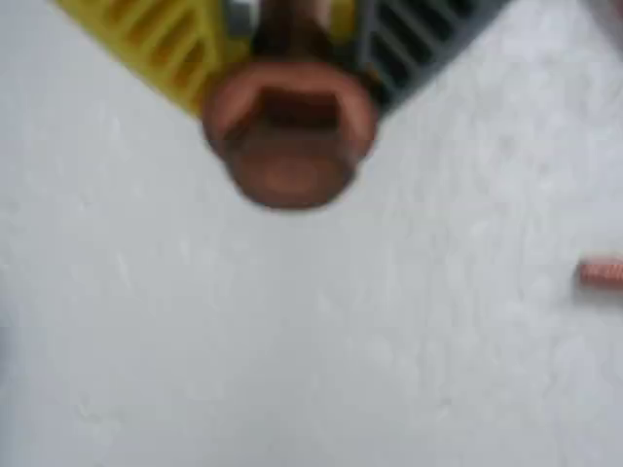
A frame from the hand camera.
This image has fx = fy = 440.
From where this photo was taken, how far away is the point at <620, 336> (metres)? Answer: 0.271 m.
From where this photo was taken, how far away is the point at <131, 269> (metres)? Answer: 0.328 m.
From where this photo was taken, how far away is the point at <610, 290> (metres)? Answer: 0.274 m.
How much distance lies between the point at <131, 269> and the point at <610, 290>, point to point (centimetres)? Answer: 32.5 cm.
